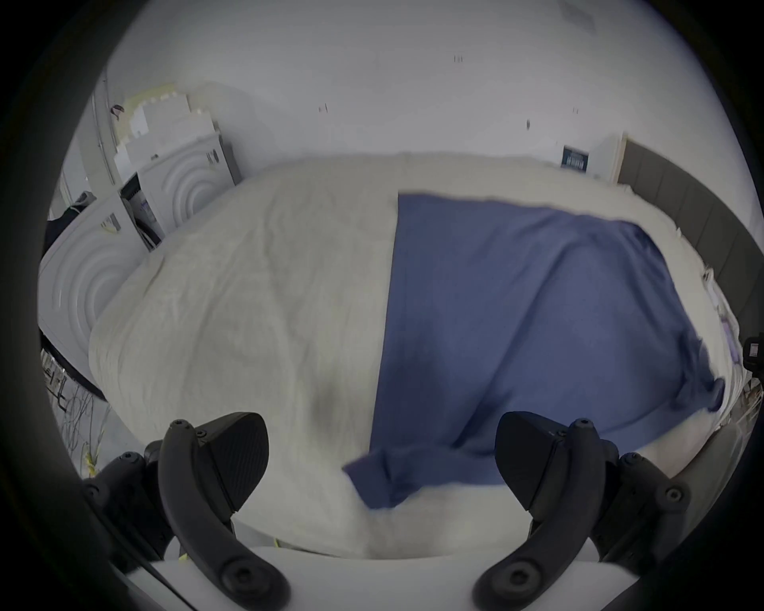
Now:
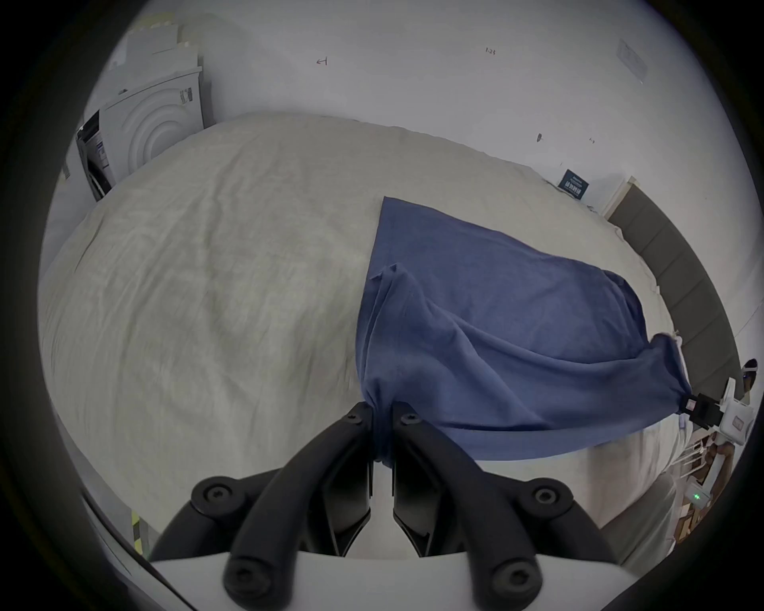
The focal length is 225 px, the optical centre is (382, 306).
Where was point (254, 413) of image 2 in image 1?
[309, 348]
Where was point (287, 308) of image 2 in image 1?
[333, 280]
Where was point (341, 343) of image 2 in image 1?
[374, 294]
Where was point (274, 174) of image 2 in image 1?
[309, 204]
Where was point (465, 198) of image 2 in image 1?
[466, 190]
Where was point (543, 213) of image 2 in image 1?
[543, 188]
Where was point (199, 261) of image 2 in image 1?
[261, 266]
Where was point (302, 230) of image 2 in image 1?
[338, 234]
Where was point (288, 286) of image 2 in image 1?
[332, 268]
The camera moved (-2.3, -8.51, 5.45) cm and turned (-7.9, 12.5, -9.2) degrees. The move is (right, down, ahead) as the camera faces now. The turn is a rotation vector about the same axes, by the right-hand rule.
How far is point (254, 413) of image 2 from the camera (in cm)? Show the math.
Same point in image 1: (309, 348)
Lens distortion: too large to triangulate
Depth ~ 14.3 cm
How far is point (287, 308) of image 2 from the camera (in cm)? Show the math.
Same point in image 1: (333, 280)
Lens distortion: small
Without the rotation = (333, 280) rotated by (7.9, -12.5, 9.2) degrees = (284, 232)
Disparity in y = 232 - 308 = -76 px
Pixels from centre = 232 - 306 = -74 px
Depth = (focal length * move down - pixels from centre * move ahead) / disparity = (225 * (-8.51) - (-74) * 5.45) / (-76) = (-1914.75 - (-403.3)) / (-76) = -1511.45 / (-76) = 19.9 cm
